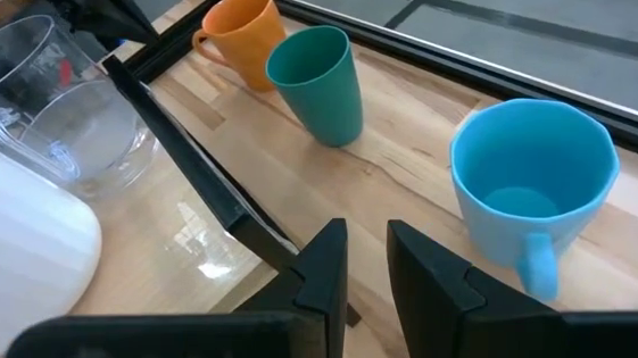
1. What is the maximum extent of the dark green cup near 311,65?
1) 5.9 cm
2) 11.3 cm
2)
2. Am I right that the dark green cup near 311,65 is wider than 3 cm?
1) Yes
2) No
1)
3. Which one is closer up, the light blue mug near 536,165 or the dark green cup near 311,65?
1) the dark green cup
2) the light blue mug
2)
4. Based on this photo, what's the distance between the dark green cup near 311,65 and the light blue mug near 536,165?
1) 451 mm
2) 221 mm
2)
